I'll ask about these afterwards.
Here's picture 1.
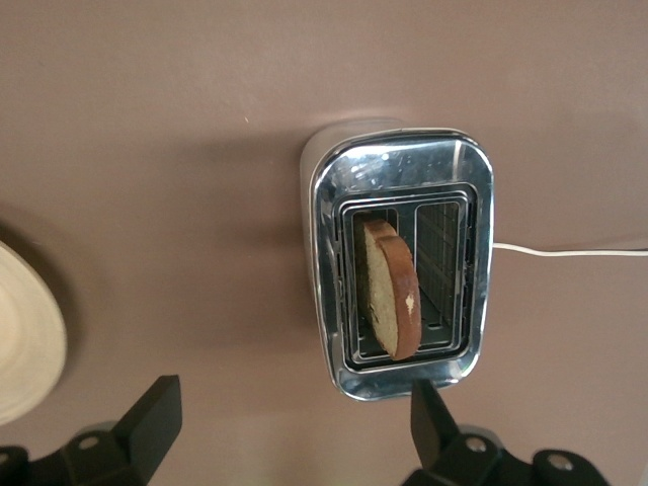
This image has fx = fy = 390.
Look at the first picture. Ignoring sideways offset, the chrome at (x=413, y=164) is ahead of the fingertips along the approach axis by 153 mm.
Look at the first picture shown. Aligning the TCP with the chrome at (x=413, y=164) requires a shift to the right.
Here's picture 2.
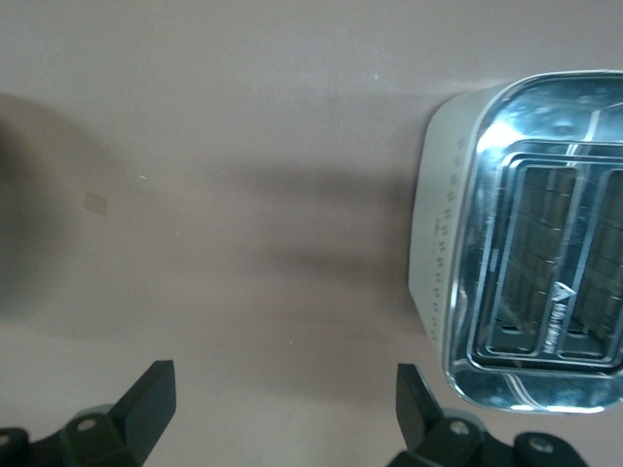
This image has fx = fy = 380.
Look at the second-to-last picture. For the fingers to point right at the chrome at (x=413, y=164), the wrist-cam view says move up.
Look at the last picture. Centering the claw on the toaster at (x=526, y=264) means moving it 177 mm right and 22 mm up.
